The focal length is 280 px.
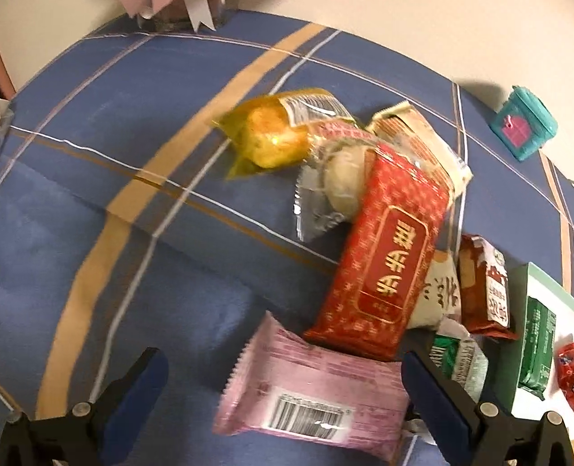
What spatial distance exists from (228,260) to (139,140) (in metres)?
0.13

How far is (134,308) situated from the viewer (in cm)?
14.2

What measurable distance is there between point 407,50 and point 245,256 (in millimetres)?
412

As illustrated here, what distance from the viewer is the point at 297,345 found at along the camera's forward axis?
0.12 m

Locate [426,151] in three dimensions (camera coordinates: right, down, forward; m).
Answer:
(0.108, -0.067, 0.192)

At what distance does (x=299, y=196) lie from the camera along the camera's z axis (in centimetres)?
16.0

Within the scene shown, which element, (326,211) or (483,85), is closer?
(326,211)

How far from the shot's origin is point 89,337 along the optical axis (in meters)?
0.13

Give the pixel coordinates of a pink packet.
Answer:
(310, 399)

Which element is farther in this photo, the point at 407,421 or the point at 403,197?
the point at 403,197

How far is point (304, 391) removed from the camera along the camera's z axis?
10.8 cm

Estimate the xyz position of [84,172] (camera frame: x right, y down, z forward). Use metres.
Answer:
(-0.165, -0.057, 0.180)

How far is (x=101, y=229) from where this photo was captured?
6.33 inches

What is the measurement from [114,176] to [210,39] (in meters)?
0.24

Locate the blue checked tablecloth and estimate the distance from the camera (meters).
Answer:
(58, 242), 0.152 meters

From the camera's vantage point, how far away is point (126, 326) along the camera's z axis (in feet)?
0.45

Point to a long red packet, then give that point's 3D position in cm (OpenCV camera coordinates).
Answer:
(387, 250), at (5.3, 0.8, 13.9)

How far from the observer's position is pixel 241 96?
23.3 cm

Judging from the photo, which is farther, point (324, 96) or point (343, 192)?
point (324, 96)

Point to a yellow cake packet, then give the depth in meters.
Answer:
(275, 133), 0.167 meters

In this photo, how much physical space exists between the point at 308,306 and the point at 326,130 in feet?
0.35
